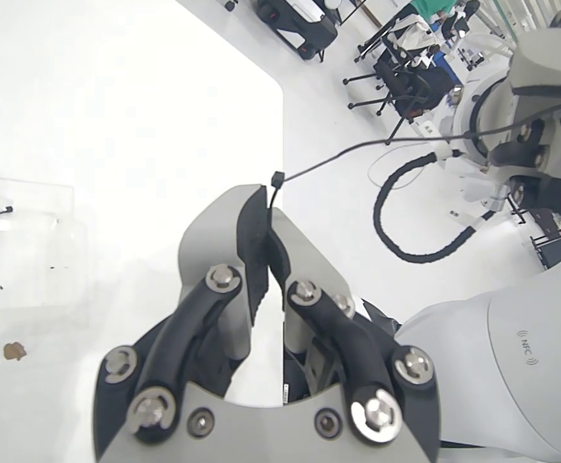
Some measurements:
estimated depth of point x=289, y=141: 1.98 meters
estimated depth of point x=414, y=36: 2.82 meters
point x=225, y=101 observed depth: 0.48 meters
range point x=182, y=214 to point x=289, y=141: 1.75 meters
